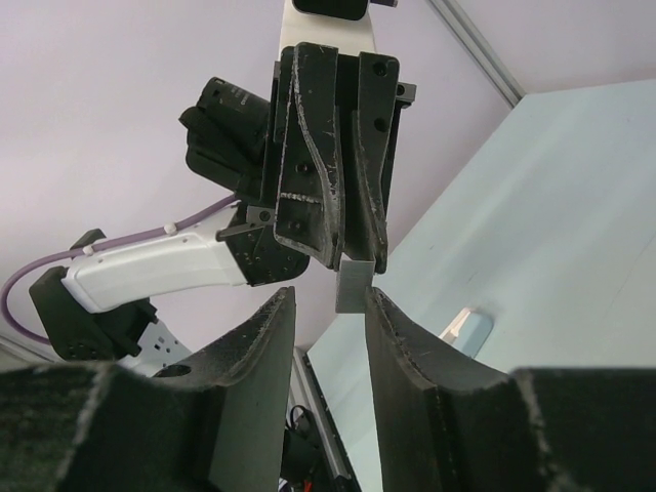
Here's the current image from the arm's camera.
Question: Give an estimate of the distance between the spot at (600, 358) and the spot at (24, 158). [cm] Number only.
Answer: 86.3

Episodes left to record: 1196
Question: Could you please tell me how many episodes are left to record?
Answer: 1196 episodes

Question: Determine whether the point at pixel (355, 287) or the spot at (550, 355) is closer to the camera.
Answer: point at pixel (355, 287)

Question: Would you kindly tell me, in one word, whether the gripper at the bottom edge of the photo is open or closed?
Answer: Open

Question: Depth reading at the spot at (24, 158) in cm? Number only.
Answer: 65.8

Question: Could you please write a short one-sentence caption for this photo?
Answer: A black-and-white robot arm holds a small grey block near the dark fingers of another gripper, above a pale table.

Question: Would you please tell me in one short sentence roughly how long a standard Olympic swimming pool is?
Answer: A standard Olympic swimming pool is 50 metres long.

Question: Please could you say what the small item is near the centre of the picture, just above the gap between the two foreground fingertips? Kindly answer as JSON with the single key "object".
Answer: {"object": "small grey block"}

